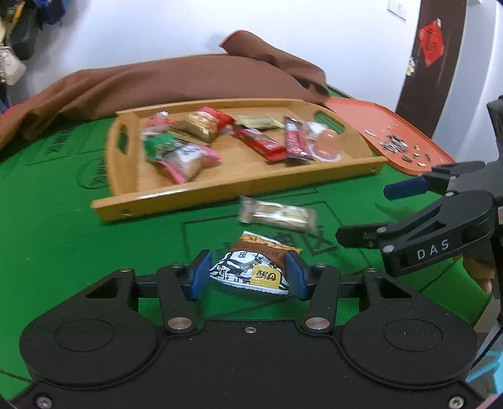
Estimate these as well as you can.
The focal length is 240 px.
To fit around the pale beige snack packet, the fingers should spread 2.4 centimetres.
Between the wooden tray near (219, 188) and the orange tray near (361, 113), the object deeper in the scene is the orange tray.
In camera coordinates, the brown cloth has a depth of 42.6 centimetres.
